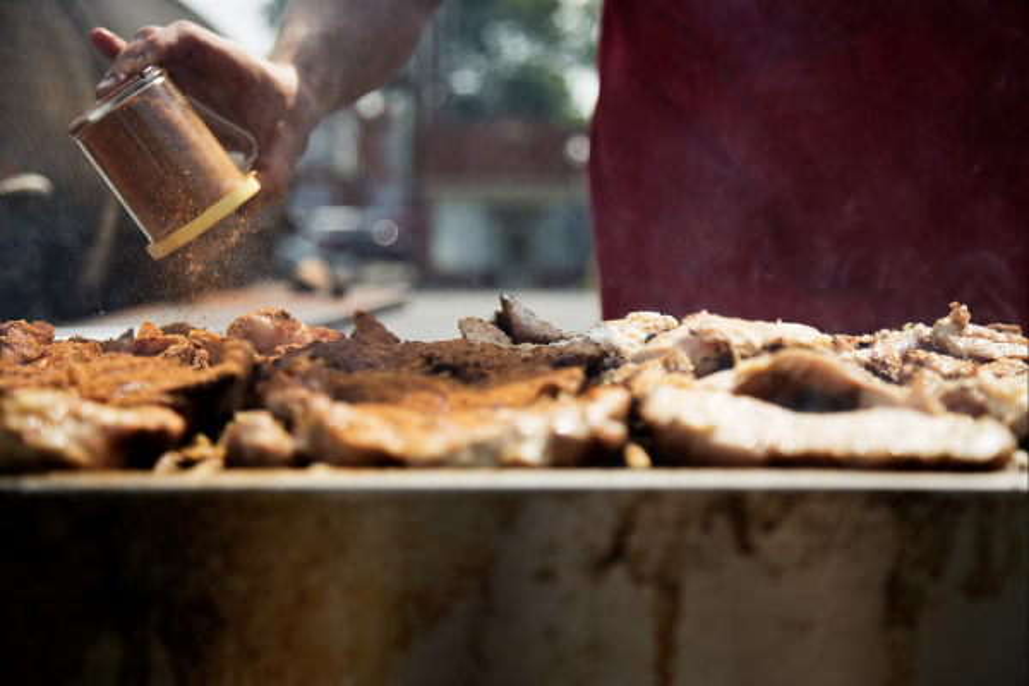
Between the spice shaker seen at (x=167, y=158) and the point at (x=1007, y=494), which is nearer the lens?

point at (x=1007, y=494)

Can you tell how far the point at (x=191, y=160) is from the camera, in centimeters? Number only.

45.1

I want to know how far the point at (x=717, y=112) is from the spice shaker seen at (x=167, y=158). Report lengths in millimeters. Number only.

396

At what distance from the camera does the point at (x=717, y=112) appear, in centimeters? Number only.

61.9

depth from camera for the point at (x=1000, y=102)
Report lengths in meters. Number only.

0.569

